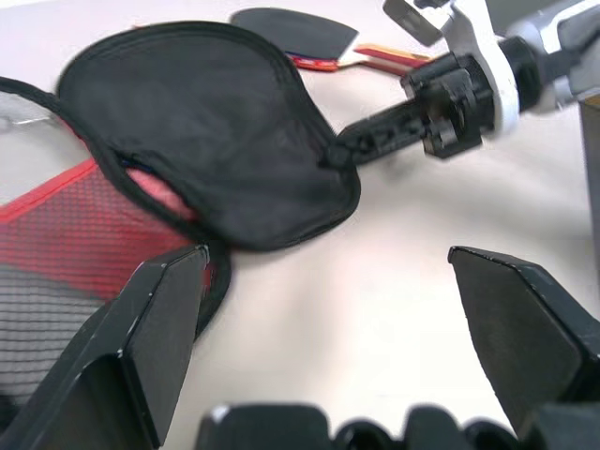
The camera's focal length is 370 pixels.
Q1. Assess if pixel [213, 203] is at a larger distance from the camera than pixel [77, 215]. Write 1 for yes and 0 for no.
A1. 1

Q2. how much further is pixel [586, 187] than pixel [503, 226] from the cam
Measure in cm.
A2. 4.8 cm

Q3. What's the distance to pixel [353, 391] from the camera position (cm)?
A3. 17.4 cm

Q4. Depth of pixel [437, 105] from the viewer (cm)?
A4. 20.5 cm

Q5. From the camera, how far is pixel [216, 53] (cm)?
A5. 33.8 cm

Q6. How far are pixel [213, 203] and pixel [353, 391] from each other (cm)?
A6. 12.9 cm

